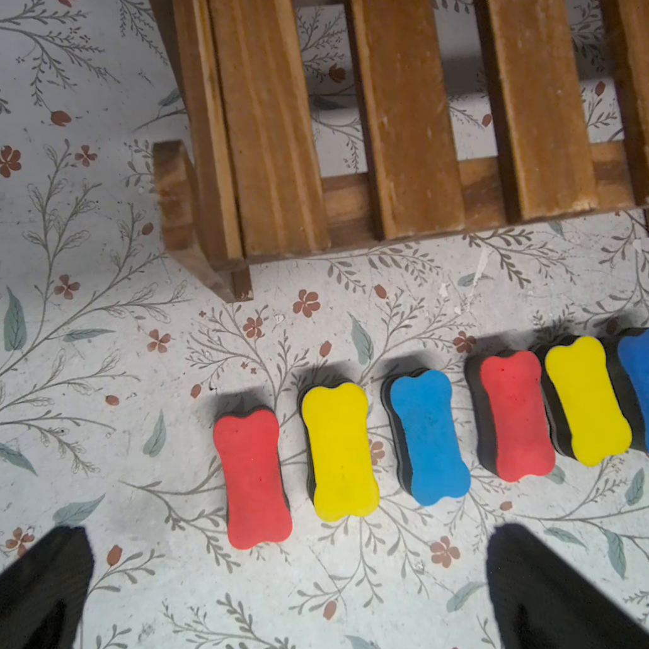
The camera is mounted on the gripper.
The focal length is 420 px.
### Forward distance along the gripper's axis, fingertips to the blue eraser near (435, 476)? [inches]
4 inches

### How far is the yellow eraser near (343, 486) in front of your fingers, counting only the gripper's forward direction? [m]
0.11 meters

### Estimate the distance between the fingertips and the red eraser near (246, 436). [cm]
14 centimeters

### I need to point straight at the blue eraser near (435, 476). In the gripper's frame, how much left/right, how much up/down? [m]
right: 0.09 meters and down: 0.10 meters

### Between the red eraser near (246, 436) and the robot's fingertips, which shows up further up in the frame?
the red eraser near (246, 436)

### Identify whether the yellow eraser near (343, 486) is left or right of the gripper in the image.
right

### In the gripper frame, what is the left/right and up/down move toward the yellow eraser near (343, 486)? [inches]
right: 1 inch and down: 4 inches

